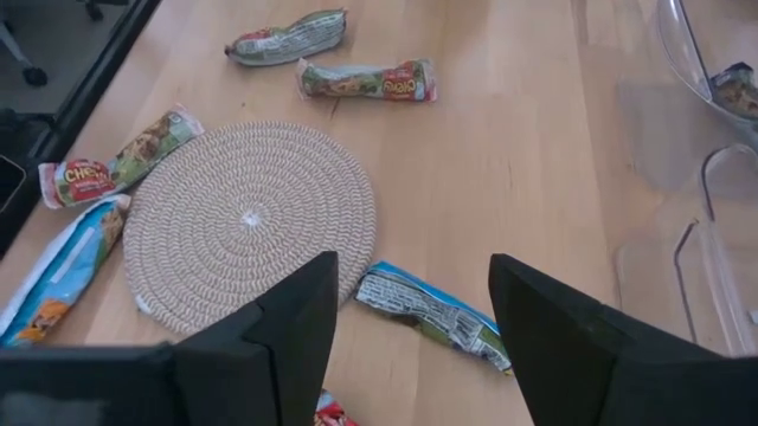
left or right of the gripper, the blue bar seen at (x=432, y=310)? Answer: Right for the blue bar seen at (x=432, y=310).
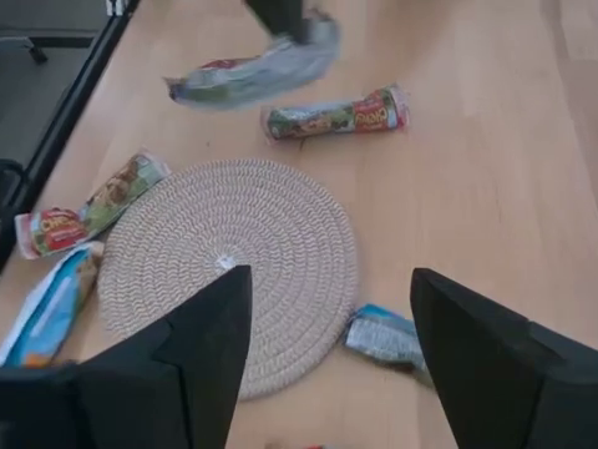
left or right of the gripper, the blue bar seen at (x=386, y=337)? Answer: Right for the blue bar seen at (x=386, y=337).
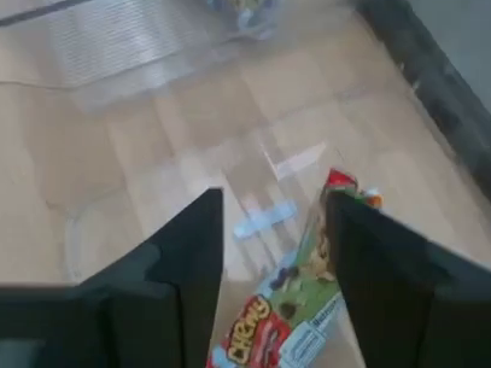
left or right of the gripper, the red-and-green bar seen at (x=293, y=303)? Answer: Right for the red-and-green bar seen at (x=293, y=303).
